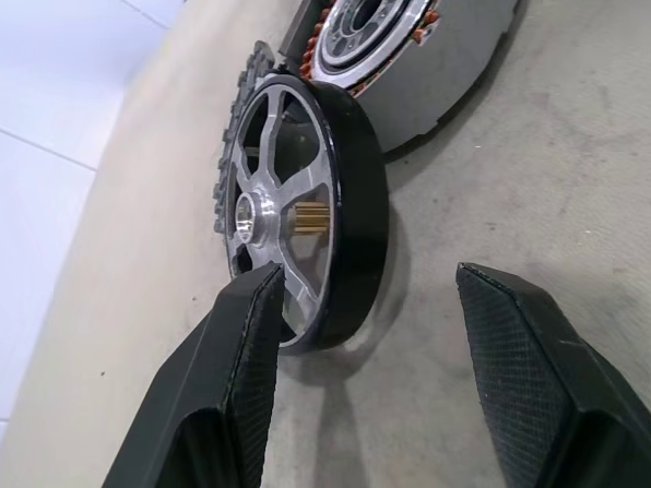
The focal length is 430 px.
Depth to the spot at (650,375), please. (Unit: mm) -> That's 71 millimeters.
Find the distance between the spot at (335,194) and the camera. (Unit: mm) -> It's roughly 106 millimeters from the lens.
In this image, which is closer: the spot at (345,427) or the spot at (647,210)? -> Pretty sure it's the spot at (647,210).
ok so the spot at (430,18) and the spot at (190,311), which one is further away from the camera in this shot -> The spot at (190,311), I'd say.
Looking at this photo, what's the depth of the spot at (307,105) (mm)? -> 119 millimeters, roughly.
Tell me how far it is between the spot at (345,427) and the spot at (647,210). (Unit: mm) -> 93 millimeters
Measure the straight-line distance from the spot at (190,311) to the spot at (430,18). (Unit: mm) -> Around 183 millimeters.
